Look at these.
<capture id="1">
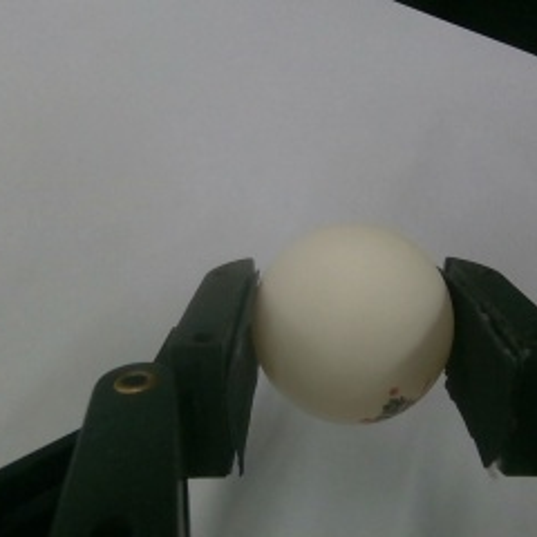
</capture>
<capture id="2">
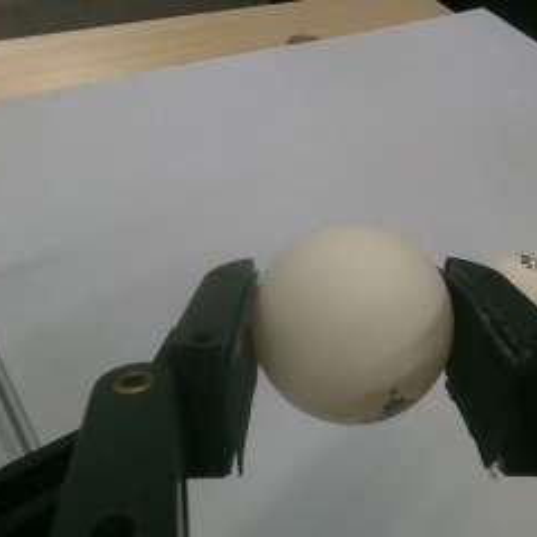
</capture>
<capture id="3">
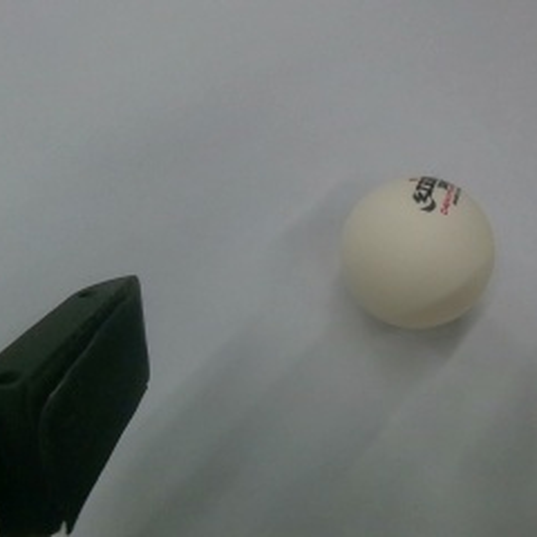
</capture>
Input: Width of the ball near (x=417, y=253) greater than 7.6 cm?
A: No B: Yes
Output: A
